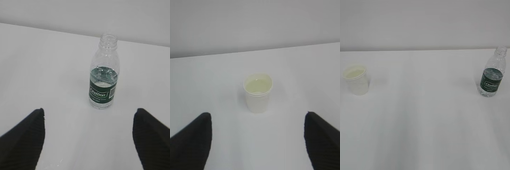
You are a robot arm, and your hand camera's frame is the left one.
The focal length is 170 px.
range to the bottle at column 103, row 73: 32.3 cm.
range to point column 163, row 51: 55.5 cm.
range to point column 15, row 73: 48.1 cm.
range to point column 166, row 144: 7.7 cm.
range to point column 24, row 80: 46.3 cm.
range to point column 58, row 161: 32.5 cm.
